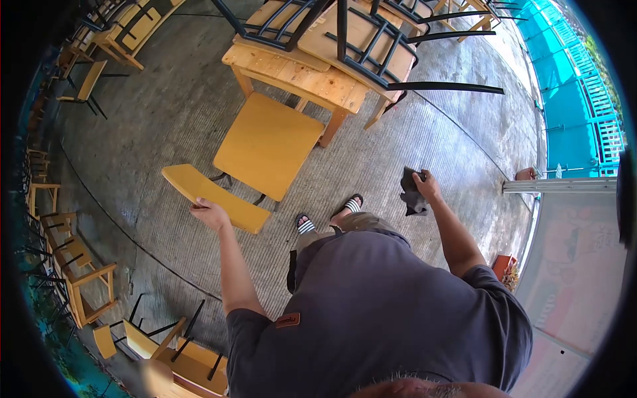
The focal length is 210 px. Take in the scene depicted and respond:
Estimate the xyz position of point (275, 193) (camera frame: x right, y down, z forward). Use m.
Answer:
(-0.221, -0.020, 0.926)

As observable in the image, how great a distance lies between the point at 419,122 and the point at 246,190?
1440mm

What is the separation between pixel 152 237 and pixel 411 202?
1826mm

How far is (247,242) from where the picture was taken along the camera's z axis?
52.94 inches

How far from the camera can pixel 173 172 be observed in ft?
1.724

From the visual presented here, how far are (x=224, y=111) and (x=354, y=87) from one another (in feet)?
3.475

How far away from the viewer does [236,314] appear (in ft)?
1.109

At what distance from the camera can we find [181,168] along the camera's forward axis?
566 mm

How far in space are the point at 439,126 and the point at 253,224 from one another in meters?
1.706

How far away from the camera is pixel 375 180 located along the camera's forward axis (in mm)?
1414

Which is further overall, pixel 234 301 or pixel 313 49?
pixel 313 49

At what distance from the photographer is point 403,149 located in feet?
4.730

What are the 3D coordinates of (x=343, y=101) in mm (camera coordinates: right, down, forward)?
(71, -338, 659)

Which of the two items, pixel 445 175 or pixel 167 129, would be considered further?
pixel 445 175

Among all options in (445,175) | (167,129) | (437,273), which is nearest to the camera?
(437,273)

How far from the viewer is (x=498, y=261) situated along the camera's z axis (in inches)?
60.64

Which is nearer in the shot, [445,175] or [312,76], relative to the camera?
[312,76]

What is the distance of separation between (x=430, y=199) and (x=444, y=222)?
0.111 metres

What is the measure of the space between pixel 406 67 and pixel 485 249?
1.956 meters

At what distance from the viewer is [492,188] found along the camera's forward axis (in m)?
1.568

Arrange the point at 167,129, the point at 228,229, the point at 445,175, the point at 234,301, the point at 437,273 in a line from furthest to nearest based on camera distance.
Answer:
the point at 445,175 → the point at 167,129 → the point at 228,229 → the point at 234,301 → the point at 437,273

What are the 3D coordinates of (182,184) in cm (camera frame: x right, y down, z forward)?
(-45.0, -4.4, 54.0)

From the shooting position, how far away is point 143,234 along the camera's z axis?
120.5 cm
